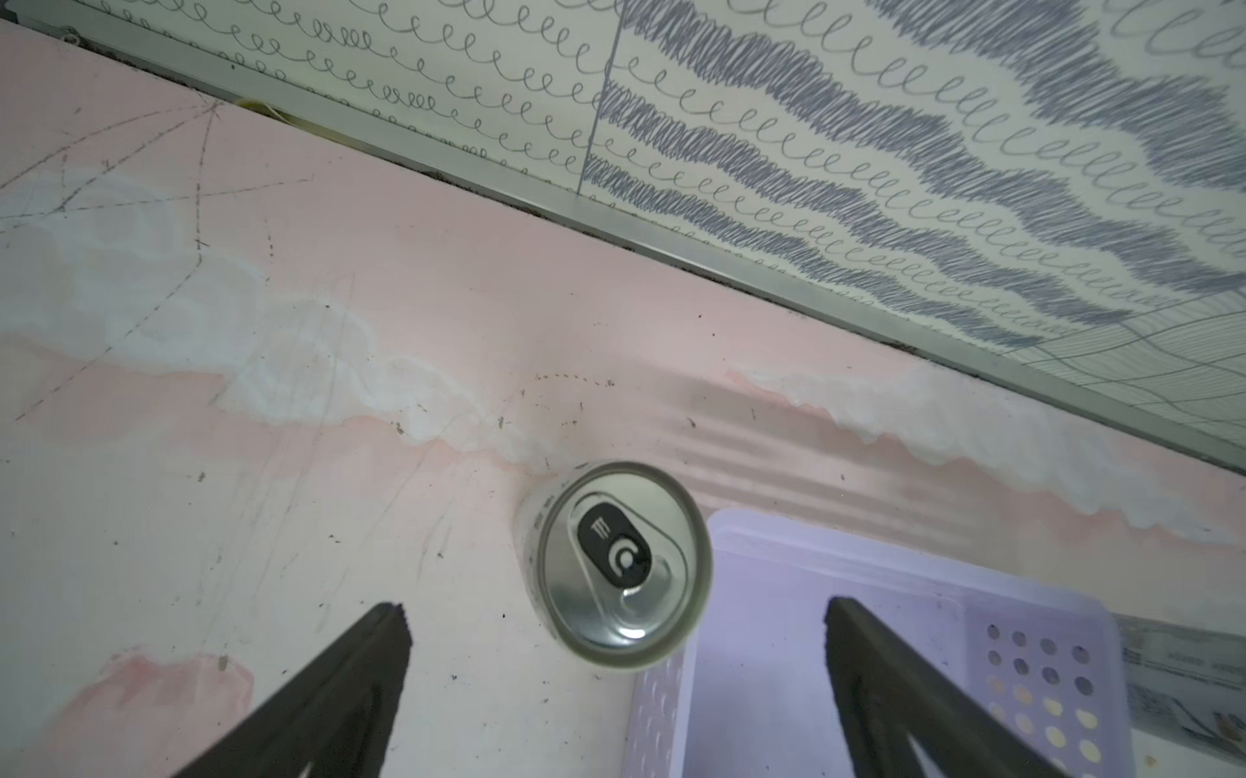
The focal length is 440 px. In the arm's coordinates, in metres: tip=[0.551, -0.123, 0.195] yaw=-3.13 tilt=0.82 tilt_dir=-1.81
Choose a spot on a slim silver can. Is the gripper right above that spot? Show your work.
Slim silver can: at (612, 539)
Where the gripper would land: (587, 604)
Gap right in the picture ≈ 0.007 m
Gap up in the picture ≈ 0.016 m
Picture right, in the arm's axes = (cos(yaw), sin(yaw)) = (cos(-3.13), sin(-3.13)) = (-1.000, -0.012)
Picture up, in the arm's axes = (-sin(yaw), cos(yaw)) = (0.012, -1.000)
Move = gap right × picture right + gap up × picture up = 0.007 × (-1.000, -0.012) + 0.016 × (0.012, -1.000) = (-0.007, -0.016) m
New position = tip + move = (0.551, -0.123) + (-0.007, -0.016) = (0.544, -0.139) m
Length of the move = √((-0.007)² + (-0.016)²) = 0.017 m
Lined up (within 0.02 m)? 0.017 < 0.02, so yes
